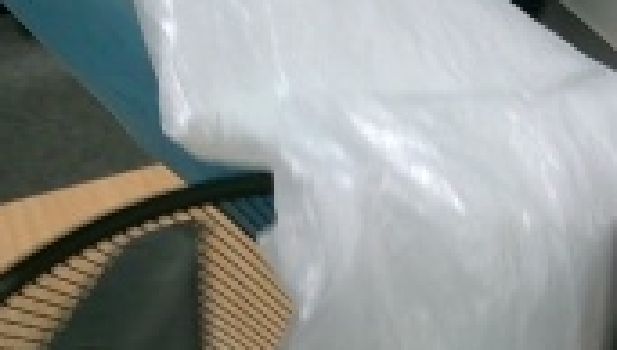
Which is closer to the camera if you compare the spot at x=431, y=250 and the spot at x=597, y=34?
A. the spot at x=431, y=250
B. the spot at x=597, y=34
=> A. the spot at x=431, y=250
At what distance from the camera does the spot at x=5, y=175 appear?
A. 97.3 cm
B. 139.8 cm
C. 67.7 cm
=> B. 139.8 cm
Let me know the depth of the spot at x=496, y=185.
A. 31.8 cm
B. 17.4 cm
C. 9.5 cm
=> C. 9.5 cm
